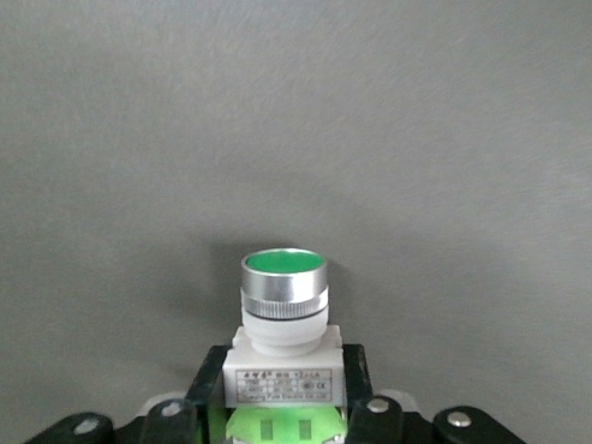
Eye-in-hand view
- point column 555, row 336/the green button near column 285, row 295 farther from lens: point column 555, row 336
- which nearer point column 145, row 443 vs point column 132, row 300: point column 145, row 443
- Distance (the green button near column 285, row 295, point column 555, row 336): 11.0 centimeters
- point column 243, row 107 camera distance: 16.1 centimeters
- point column 285, row 81 distance from lens: 15.9 centimeters
- point column 196, row 16 depth (from camera): 15.5 centimeters
- point column 591, row 5 distance from lens: 15.1 centimeters
